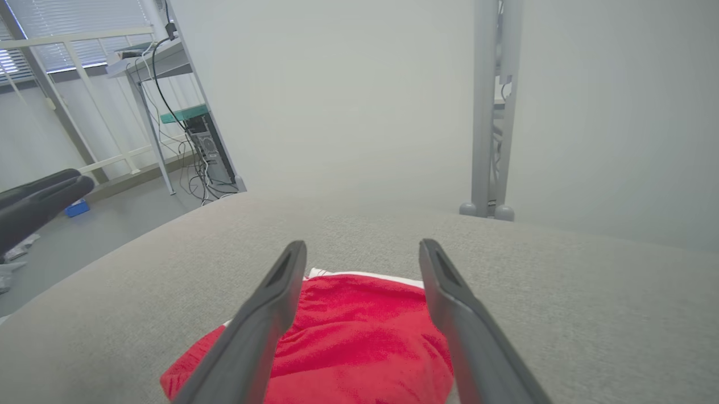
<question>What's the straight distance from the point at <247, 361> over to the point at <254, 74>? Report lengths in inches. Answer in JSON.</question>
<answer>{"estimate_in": 39.0}</answer>
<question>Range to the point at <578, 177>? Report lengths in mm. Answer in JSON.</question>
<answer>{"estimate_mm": 518}</answer>
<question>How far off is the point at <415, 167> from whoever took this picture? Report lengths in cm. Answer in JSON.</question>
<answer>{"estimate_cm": 70.3}</answer>
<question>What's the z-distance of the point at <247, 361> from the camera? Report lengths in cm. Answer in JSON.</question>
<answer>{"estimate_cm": 5.9}</answer>
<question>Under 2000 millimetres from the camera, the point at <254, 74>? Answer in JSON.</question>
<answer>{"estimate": true}</answer>
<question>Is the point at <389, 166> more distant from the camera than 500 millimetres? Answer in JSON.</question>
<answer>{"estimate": true}</answer>
